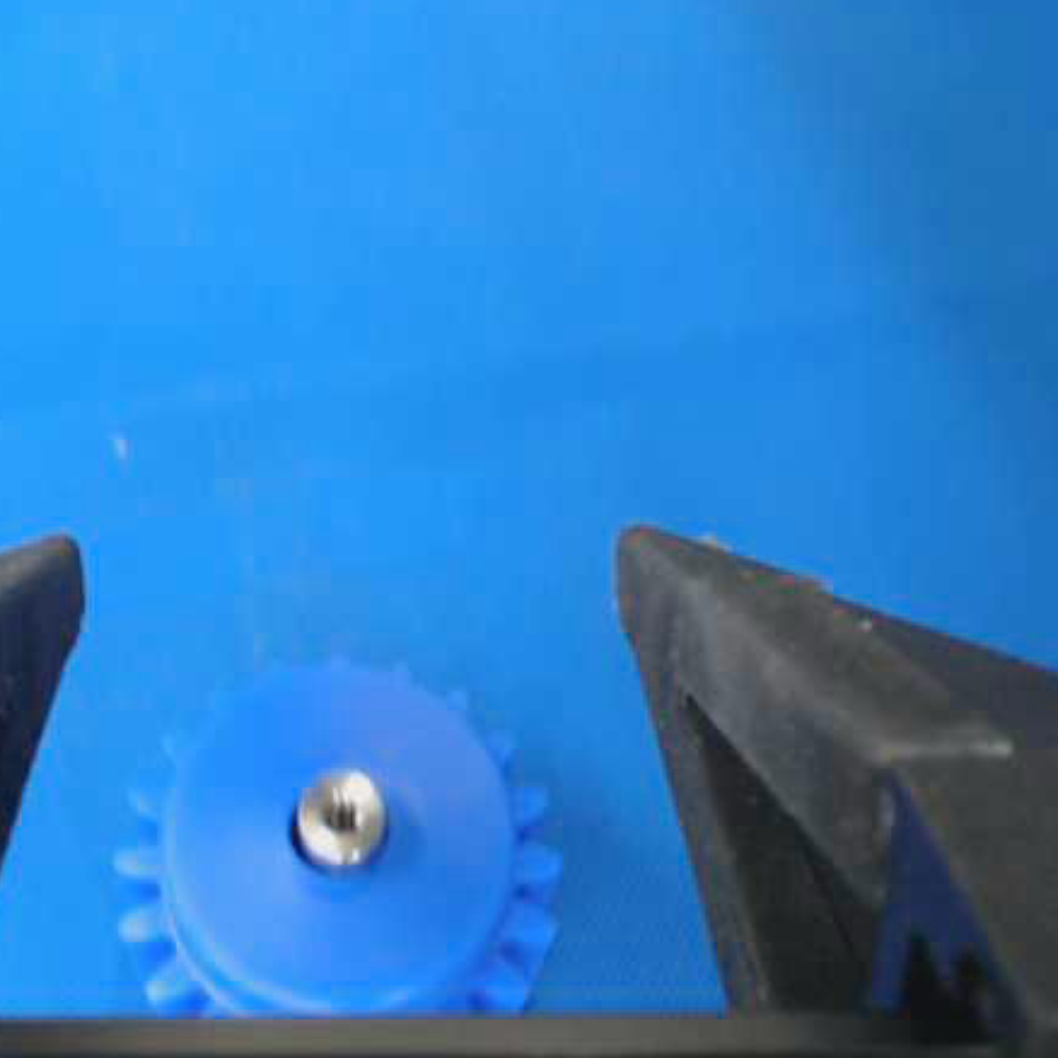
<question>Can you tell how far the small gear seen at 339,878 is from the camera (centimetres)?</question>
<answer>Roughly 20.1 centimetres.</answer>
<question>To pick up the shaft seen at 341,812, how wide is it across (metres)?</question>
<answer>Roughly 0.012 metres.</answer>
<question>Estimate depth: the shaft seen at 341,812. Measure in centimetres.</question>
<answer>Roughly 20.4 centimetres.</answer>
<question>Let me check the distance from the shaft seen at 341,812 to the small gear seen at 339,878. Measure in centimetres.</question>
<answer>Roughly 0.8 centimetres.</answer>
